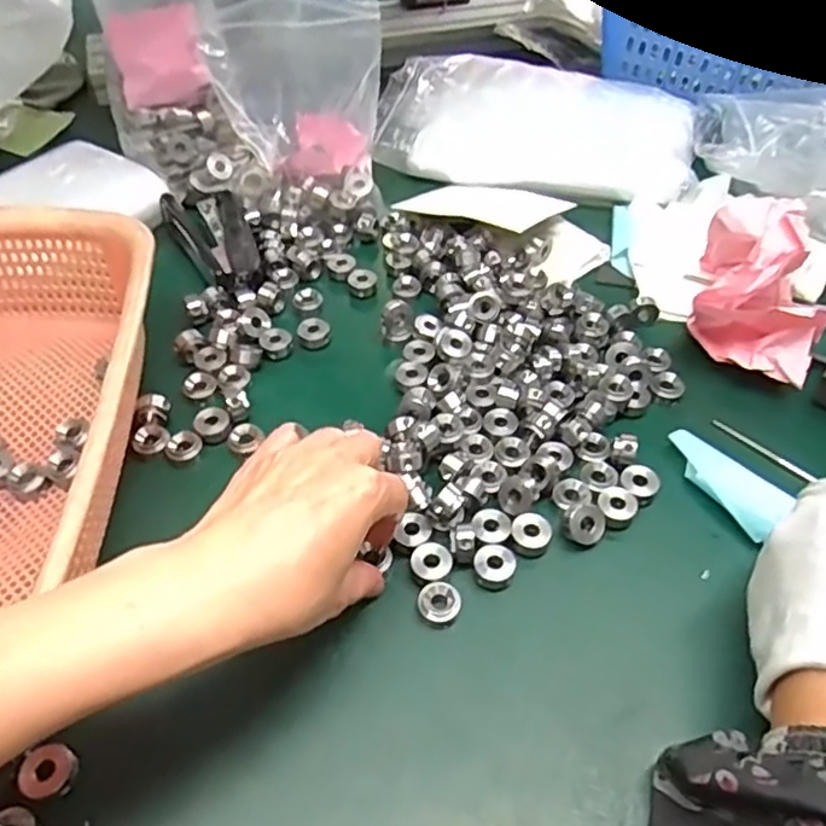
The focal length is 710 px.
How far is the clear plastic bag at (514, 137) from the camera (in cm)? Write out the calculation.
Opposite edges: (378, 106), (693, 152)
Real size ≈ 25.9 cm
Size in pixels = √((693 − 378)² + (152 − 106)²) = 318 px
Distance from the camera = focal length × real size / size in pixels = 710 × 25.9 / 318 = 57.8 cm
